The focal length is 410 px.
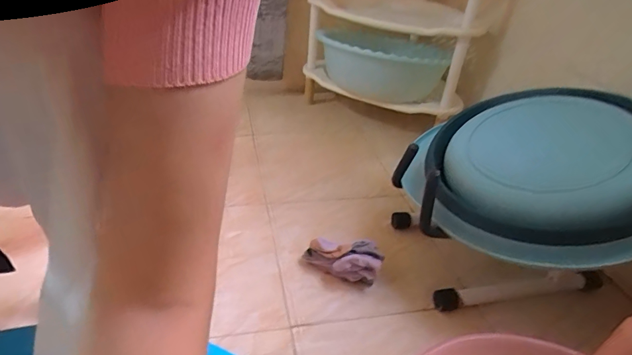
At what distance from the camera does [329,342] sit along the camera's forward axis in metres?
0.572

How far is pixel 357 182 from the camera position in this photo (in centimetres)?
95.1

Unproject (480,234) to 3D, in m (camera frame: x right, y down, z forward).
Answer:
(0.221, 0.076, 0.548)

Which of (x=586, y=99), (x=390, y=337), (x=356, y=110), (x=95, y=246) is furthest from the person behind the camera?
(x=356, y=110)

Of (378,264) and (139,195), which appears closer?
(139,195)

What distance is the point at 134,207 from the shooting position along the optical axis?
216 millimetres

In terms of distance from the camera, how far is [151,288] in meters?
0.222

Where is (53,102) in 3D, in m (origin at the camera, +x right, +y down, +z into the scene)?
(-0.135, -0.038, 0.211)

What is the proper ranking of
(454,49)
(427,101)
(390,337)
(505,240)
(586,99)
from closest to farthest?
1. (505,240)
2. (390,337)
3. (586,99)
4. (454,49)
5. (427,101)

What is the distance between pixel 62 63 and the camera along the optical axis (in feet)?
0.673

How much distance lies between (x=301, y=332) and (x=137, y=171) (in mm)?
441

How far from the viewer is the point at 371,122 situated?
3.946 feet

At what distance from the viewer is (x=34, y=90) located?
0.211 metres

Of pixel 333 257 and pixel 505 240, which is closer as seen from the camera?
pixel 505 240

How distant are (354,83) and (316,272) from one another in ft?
1.893

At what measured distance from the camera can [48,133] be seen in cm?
21.9

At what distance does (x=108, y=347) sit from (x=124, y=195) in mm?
84

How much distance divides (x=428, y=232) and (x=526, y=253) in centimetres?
13.9

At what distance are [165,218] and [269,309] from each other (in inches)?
17.30

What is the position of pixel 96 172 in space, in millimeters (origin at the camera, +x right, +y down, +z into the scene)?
(-118, -3, 220)

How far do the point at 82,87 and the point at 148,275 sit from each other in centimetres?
10.3

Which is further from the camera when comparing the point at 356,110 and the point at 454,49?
the point at 356,110

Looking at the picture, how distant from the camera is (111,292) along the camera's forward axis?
228 millimetres
